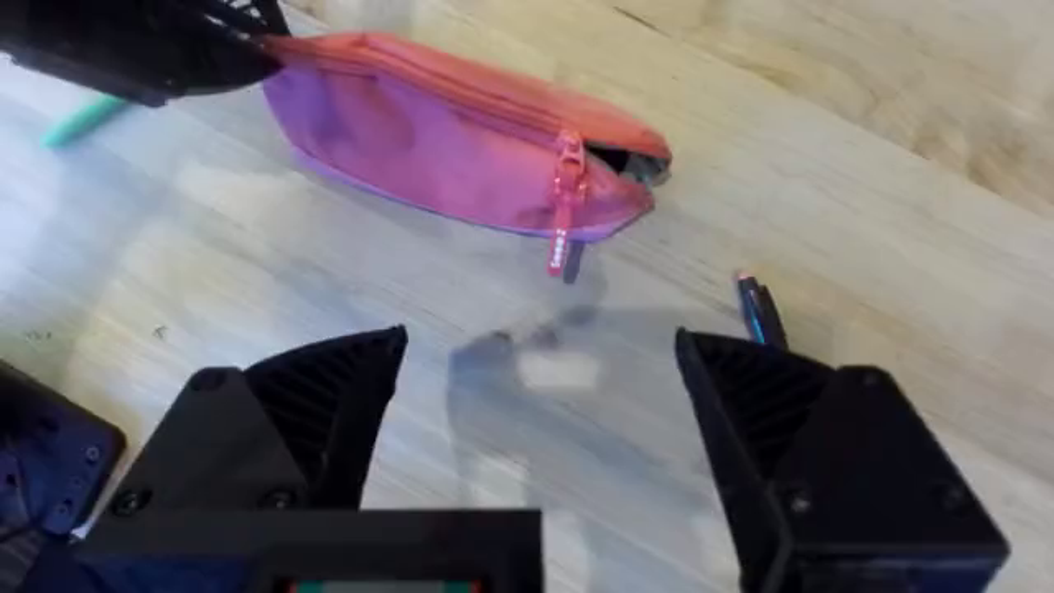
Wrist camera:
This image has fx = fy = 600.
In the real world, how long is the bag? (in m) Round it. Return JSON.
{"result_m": 0.20}

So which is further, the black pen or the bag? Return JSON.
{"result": "black pen"}

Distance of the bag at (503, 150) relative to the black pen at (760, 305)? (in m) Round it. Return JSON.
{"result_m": 0.17}

